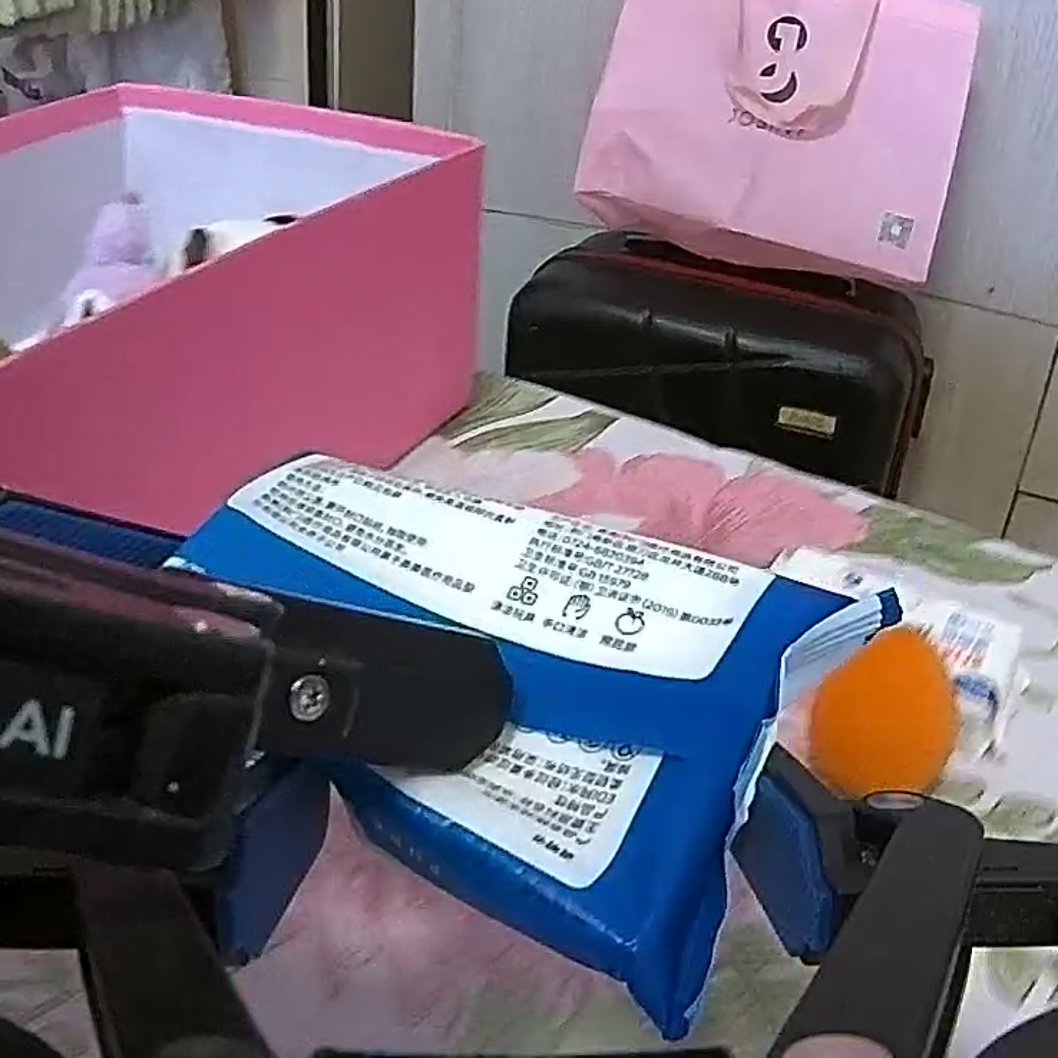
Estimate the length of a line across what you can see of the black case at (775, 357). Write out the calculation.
Actual size: about 35.7 cm
Edges: (530, 282), (924, 403)
Size in the image = sqrt((924 - 530)^2 + (403 - 282)^2) = 412 px
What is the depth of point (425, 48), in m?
1.04
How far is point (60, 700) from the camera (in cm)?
7.7
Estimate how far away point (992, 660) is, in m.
0.29
